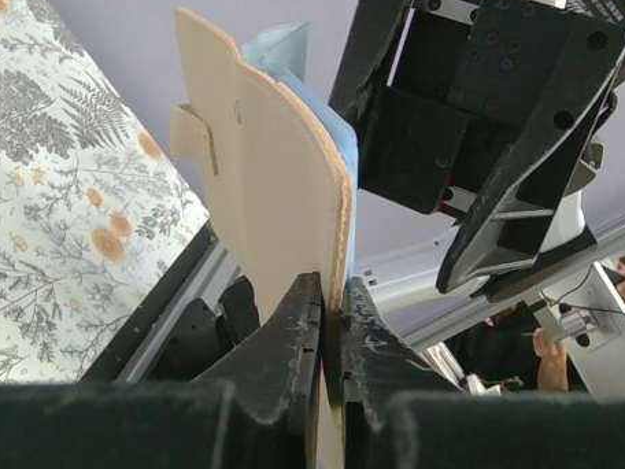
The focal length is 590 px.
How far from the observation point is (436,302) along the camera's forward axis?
0.870m

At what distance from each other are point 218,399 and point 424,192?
237 millimetres

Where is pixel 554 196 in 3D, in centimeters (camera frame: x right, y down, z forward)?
(9.9, -1.5, 23.6)

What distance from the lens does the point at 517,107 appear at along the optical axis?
0.240 metres

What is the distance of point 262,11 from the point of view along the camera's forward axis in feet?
2.462

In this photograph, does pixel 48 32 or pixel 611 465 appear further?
pixel 48 32

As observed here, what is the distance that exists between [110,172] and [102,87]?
14.5cm

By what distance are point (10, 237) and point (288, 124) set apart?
0.421 metres

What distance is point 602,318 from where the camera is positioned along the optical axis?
1.018 metres

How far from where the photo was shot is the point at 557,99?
0.213m

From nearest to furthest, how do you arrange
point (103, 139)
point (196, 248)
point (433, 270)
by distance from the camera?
point (433, 270)
point (103, 139)
point (196, 248)

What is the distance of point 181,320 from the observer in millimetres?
616

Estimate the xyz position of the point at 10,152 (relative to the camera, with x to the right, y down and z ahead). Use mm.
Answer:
(-273, -74, 540)

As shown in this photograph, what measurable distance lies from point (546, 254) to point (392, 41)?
0.398 m

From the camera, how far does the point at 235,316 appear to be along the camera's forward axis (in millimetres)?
518

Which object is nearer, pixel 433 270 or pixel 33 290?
pixel 33 290

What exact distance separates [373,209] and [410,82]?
574mm

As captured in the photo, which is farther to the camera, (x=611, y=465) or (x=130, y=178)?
(x=130, y=178)

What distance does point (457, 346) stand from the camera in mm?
1584

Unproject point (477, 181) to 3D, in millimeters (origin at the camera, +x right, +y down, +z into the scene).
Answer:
(77, -24, 269)

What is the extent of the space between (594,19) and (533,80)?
32mm

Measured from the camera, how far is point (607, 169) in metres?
0.769

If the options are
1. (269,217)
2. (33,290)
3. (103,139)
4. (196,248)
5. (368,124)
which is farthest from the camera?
(196,248)
